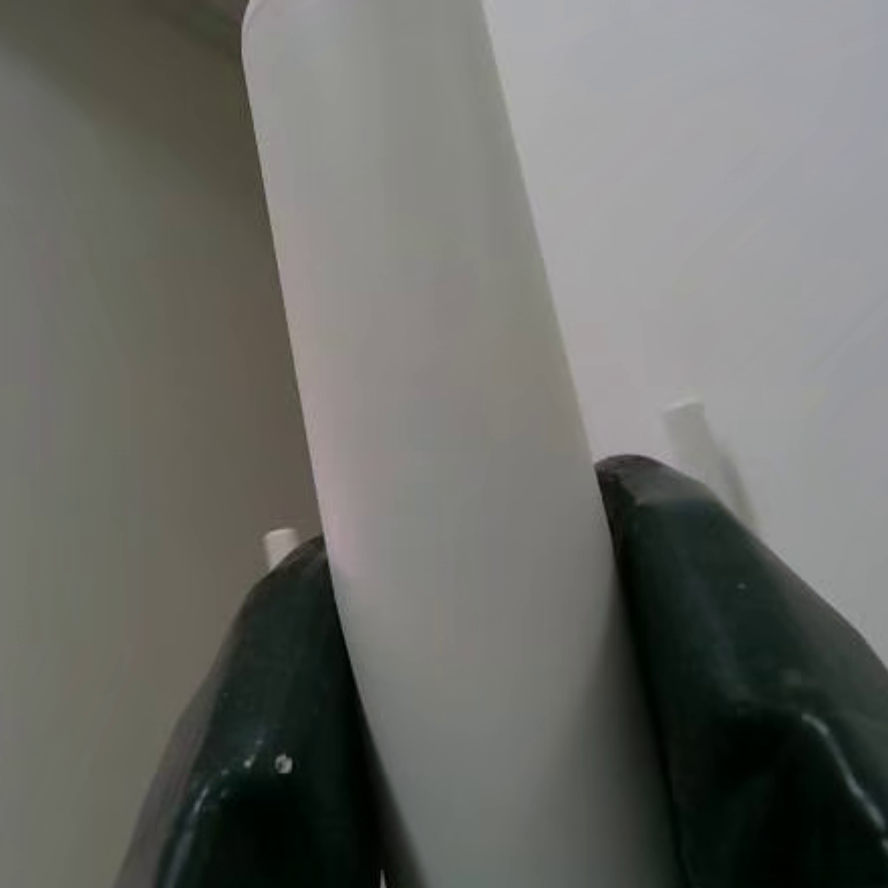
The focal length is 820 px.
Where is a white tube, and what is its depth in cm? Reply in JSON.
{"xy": [466, 528], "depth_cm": 6.8}
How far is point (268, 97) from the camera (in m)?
0.079
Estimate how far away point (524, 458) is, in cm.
6.9
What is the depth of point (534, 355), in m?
0.074
